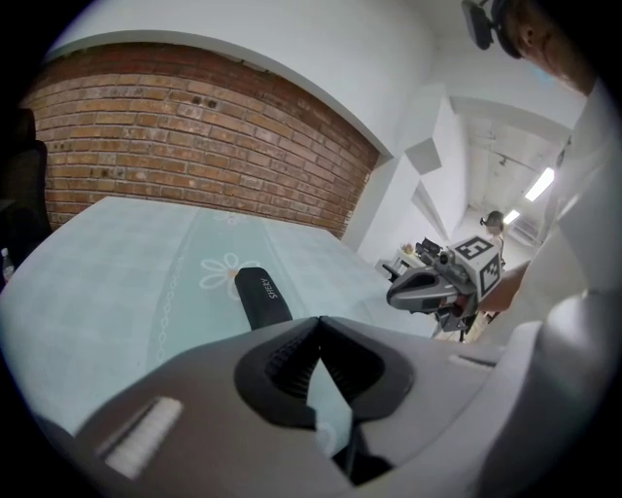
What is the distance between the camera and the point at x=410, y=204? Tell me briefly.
Seen from the camera, the point at x=410, y=204 lies at a depth of 1.601 metres.
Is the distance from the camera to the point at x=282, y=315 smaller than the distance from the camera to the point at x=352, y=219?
Yes
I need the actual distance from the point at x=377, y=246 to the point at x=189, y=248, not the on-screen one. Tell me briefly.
The distance separating the point at x=377, y=246 and the point at x=189, y=248 is roughly 1.250 metres.
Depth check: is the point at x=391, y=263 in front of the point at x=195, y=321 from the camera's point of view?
No
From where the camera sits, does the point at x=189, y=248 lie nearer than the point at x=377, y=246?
Yes
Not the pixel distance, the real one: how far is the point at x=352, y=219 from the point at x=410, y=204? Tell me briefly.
The distance separating the point at x=352, y=219 and the point at x=410, y=204 is roughly 1.067 metres.
